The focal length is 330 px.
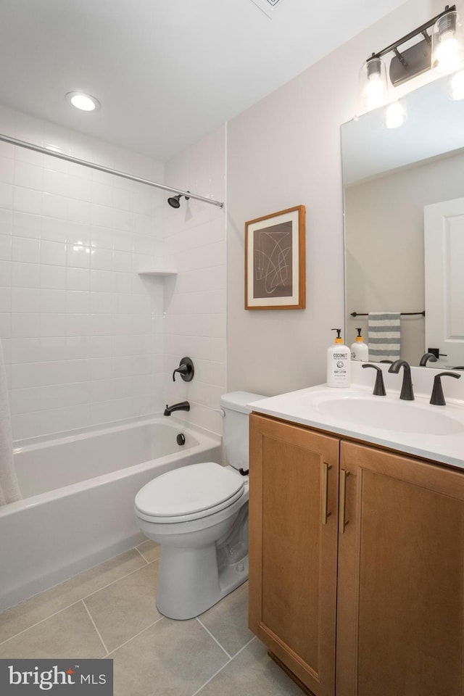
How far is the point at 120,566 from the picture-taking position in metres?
1.62

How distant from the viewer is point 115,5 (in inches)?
49.8

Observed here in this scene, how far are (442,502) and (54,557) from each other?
160 cm

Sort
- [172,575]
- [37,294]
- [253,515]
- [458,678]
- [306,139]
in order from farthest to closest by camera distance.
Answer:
[37,294] > [306,139] > [172,575] > [253,515] > [458,678]

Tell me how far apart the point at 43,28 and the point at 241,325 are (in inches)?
61.7

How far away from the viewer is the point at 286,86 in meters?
1.67

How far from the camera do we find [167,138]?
2.19 m

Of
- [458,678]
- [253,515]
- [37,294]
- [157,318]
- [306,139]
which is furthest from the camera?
[157,318]

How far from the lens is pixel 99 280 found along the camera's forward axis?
2262 mm

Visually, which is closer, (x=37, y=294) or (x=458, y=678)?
(x=458, y=678)

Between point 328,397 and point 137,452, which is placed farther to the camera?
point 137,452

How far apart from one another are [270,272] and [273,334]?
33cm

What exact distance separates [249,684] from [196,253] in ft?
6.95

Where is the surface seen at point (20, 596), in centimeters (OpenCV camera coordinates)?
(-89, 105, 141)

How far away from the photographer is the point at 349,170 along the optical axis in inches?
55.9

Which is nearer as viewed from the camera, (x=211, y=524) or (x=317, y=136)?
(x=211, y=524)

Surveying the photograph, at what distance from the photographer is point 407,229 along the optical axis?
50.1 inches

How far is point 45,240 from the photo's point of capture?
2041 millimetres

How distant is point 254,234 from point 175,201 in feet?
2.55

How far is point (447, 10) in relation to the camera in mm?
1072

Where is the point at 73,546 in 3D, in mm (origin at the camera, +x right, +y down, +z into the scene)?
(-738, 924, 1547)

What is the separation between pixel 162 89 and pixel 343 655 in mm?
2396

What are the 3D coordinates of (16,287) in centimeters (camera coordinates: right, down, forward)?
(-127, -36, 196)
